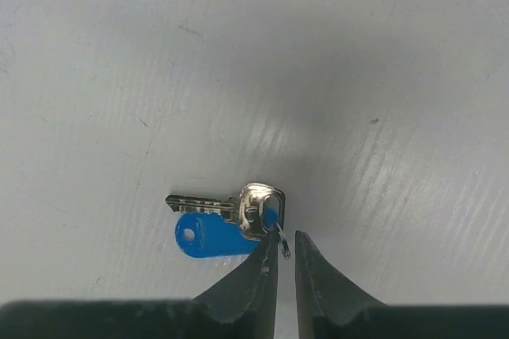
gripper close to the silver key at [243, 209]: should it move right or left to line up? left
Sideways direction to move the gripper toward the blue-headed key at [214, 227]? left
